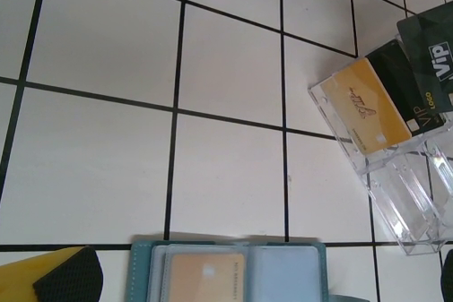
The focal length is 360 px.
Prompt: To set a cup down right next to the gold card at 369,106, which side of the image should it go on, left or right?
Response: right

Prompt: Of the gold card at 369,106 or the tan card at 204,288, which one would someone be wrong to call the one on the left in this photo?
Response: the gold card

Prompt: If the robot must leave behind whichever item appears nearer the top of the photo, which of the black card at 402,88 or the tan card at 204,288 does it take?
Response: the tan card

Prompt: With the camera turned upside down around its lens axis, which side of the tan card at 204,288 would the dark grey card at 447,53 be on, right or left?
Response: left

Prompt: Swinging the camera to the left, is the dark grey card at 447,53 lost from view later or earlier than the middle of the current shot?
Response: earlier

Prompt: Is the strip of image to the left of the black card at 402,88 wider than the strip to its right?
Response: yes

